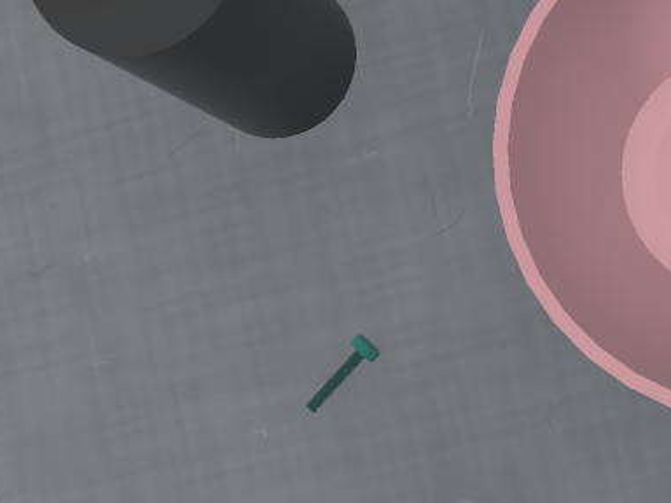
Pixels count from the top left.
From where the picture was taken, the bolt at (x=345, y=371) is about 24 cm away.
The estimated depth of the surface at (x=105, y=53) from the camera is 18 cm.
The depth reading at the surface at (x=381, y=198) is 25 cm.
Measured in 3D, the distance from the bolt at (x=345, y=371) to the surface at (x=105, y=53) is 10 cm.
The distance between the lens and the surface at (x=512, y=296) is 24 cm.
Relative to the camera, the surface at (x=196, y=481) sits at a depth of 25 cm.
